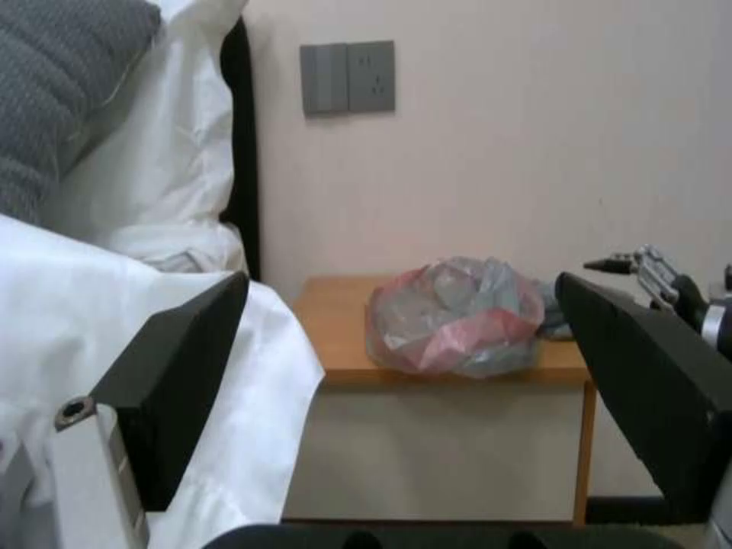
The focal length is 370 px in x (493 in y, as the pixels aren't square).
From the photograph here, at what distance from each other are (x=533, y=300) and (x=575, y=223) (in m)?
0.395

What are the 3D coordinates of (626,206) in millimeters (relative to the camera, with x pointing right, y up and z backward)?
(486, 95, -693)

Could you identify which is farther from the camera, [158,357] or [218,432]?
[218,432]

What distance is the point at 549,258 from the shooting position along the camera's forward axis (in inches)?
28.15

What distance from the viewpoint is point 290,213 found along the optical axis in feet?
2.359

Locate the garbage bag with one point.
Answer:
(454, 316)

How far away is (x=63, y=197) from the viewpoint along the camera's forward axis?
431 mm

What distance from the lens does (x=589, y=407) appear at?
1.361 feet

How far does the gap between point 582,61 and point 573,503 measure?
1.812 feet

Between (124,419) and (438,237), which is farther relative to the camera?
(438,237)

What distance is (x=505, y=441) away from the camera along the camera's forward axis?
1.379 ft

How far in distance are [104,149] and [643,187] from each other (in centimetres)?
87.1

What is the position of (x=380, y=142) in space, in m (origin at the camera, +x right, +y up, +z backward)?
(0.023, 0.182, -0.691)

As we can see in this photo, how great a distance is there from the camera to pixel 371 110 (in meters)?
0.681

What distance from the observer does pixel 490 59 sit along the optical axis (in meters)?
0.661

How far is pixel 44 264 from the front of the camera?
0.151 m

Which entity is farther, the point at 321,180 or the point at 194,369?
the point at 321,180

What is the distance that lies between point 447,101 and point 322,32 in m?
0.243
